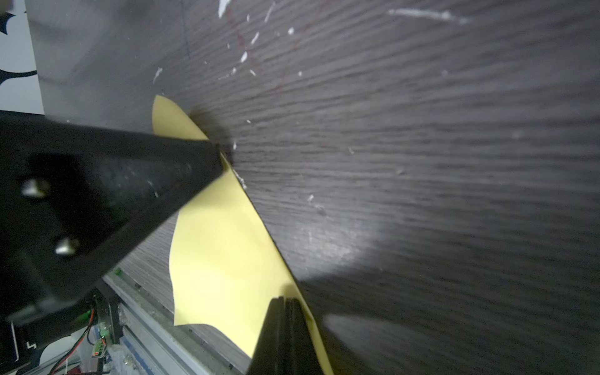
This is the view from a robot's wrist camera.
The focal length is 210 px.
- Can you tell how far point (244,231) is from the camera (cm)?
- 10.8 centimetres
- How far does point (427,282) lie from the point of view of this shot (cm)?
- 6.4 centimetres
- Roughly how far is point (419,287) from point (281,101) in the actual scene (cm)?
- 7.9 centimetres
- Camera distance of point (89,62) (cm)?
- 22.2 centimetres
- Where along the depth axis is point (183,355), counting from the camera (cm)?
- 16.8 centimetres
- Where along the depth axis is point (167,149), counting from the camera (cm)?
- 8.2 centimetres
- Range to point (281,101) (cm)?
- 8.6 centimetres
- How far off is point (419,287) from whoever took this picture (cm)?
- 6.5 centimetres
